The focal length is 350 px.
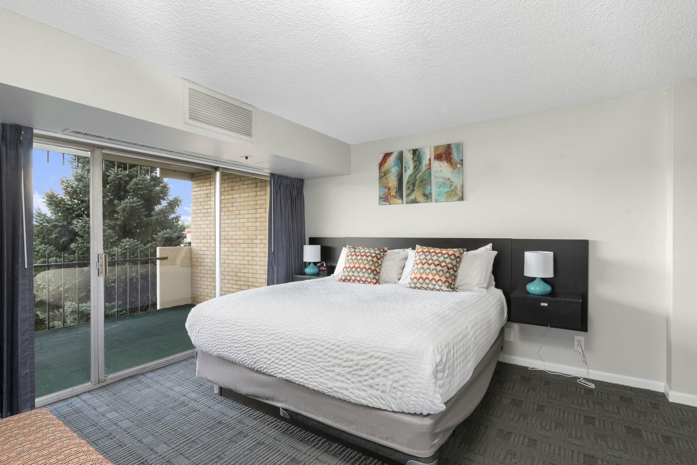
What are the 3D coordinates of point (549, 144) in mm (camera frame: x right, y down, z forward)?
(1894, -834, 3307)

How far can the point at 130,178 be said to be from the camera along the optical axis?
10.5ft

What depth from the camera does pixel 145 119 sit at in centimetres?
241

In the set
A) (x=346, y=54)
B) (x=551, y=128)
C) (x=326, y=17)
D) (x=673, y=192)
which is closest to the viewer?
(x=326, y=17)

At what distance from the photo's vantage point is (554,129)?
10.8ft

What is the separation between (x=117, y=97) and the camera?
2.27 meters

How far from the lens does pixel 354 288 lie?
10.6ft

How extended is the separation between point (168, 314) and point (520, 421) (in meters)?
3.27

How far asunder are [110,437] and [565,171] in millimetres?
4064

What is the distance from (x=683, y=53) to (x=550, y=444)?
8.56 ft

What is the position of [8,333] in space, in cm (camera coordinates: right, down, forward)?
(-226, 67, 234)

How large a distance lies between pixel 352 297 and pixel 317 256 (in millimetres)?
1825

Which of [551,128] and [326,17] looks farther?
[551,128]

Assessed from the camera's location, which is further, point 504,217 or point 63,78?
point 504,217

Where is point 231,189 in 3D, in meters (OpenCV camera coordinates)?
(-1.41, -0.52, 4.23)

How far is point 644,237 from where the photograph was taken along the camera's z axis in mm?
2902

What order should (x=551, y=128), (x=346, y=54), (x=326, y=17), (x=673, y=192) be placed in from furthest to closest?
(x=551, y=128) → (x=673, y=192) → (x=346, y=54) → (x=326, y=17)

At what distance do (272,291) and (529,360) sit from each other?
252 cm

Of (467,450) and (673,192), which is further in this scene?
(673,192)

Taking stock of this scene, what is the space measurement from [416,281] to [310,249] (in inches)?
68.5

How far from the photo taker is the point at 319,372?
1.92 meters

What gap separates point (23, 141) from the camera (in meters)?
2.42

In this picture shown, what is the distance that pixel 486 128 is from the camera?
362 cm
